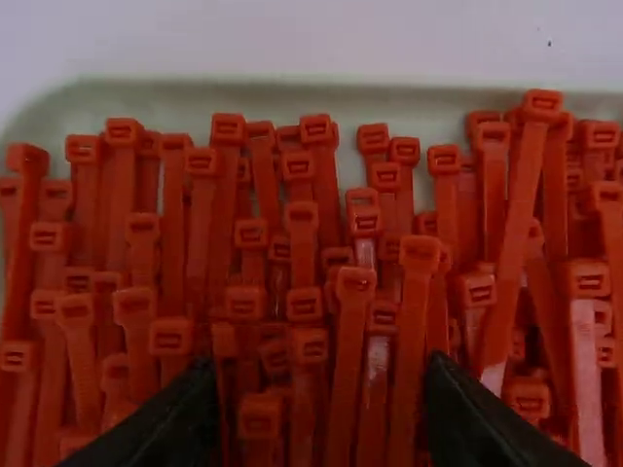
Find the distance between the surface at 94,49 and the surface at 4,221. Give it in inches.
2.4 inches.
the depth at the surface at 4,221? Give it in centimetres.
10.6 centimetres.
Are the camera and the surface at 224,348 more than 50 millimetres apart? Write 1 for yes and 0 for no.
1
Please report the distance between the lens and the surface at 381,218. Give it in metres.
0.101 metres.
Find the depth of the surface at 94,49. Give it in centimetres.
12.2 centimetres.
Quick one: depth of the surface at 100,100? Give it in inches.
4.5 inches.
